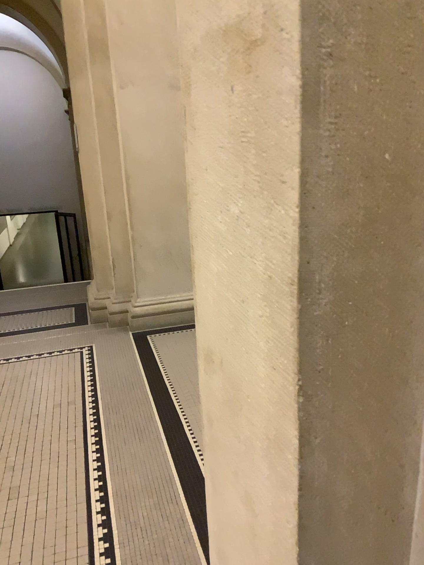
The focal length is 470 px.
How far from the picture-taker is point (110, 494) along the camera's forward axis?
2219 millimetres

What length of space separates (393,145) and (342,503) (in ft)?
1.51

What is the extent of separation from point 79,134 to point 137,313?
1.68 metres

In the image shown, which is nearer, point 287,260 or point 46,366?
point 287,260

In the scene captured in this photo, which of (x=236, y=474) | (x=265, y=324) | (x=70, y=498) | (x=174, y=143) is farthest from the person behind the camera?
(x=174, y=143)

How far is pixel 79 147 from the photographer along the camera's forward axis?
4.18m

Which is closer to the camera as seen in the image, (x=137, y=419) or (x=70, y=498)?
(x=70, y=498)

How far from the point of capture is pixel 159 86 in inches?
152

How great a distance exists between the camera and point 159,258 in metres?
4.21

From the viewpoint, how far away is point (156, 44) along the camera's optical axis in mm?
3750

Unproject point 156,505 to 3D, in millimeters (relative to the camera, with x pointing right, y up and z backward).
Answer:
(-246, -1041, -2133)

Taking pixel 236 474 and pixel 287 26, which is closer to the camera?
pixel 287 26

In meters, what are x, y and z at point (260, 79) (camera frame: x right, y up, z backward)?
(0.06, 0.23, -0.55)

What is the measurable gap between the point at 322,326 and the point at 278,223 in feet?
0.44

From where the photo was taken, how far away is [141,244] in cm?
419

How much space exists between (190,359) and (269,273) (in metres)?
3.06

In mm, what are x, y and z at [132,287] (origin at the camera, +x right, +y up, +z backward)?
(-721, -98, -4309)

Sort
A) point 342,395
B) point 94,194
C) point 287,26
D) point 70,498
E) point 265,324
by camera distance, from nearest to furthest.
point 287,26
point 342,395
point 265,324
point 70,498
point 94,194

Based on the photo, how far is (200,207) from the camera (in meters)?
0.88

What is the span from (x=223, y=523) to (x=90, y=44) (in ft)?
12.8

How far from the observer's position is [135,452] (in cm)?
251

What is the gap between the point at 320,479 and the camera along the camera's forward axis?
2.00ft

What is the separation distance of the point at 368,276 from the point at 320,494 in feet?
0.97
